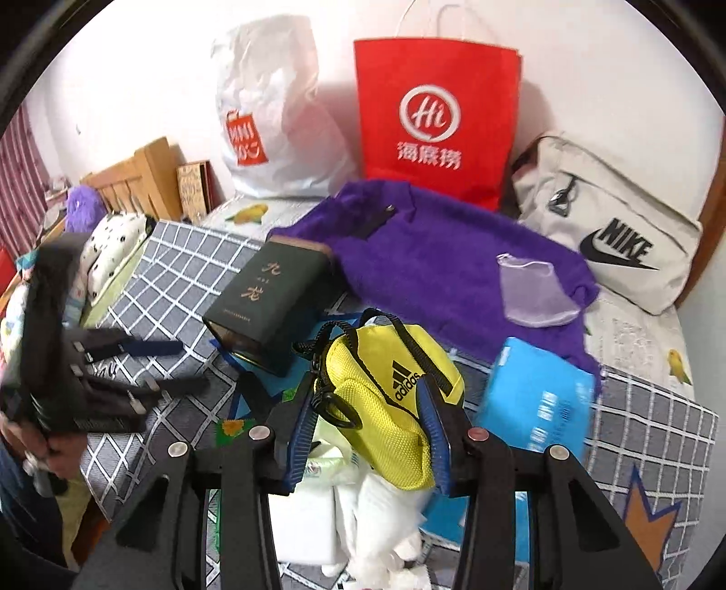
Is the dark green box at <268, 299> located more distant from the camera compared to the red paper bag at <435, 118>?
no
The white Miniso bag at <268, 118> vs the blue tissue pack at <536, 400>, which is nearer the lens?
the blue tissue pack
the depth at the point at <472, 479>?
6.1cm
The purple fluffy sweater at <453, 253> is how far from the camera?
33.8cm
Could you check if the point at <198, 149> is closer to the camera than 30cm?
no
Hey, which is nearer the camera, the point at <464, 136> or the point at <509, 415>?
the point at <509, 415>
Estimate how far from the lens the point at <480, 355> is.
23.9cm
